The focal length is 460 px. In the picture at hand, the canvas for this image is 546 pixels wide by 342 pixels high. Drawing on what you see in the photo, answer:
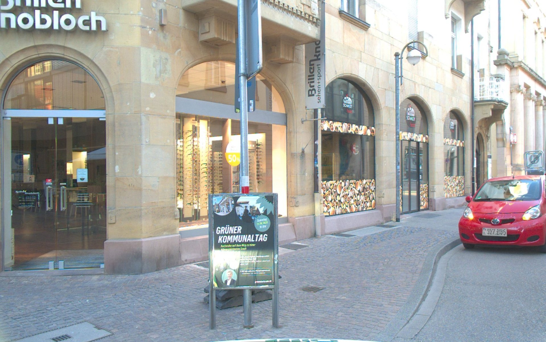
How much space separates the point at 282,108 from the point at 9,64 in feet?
17.3

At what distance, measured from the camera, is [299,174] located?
9812 millimetres

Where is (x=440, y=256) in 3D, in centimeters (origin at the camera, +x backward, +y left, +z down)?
(-816, -291, 150)

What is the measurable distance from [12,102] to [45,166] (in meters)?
17.5

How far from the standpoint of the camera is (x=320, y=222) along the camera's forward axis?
10.1 meters

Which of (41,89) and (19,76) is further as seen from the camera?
(41,89)

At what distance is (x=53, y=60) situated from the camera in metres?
6.82

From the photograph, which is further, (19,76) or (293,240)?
(293,240)

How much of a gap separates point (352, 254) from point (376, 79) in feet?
19.7

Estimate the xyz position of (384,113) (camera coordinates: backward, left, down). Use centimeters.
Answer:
(-1300, -303, -147)

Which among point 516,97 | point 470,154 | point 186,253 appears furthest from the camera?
point 516,97

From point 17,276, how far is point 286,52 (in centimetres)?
579

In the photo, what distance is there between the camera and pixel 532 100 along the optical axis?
98.3 ft

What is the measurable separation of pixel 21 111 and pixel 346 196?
763 centimetres

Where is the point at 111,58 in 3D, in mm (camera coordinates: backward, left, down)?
(-6651, 2404, -1515)

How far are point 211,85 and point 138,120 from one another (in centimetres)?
477

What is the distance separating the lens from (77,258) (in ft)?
25.3

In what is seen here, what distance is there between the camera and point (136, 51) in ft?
22.1

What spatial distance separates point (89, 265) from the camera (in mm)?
7130

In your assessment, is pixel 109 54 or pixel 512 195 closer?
pixel 109 54

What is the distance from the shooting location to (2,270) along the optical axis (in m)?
6.67

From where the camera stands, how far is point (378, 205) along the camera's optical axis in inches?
511

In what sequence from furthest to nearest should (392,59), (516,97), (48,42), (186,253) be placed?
(516,97), (392,59), (186,253), (48,42)
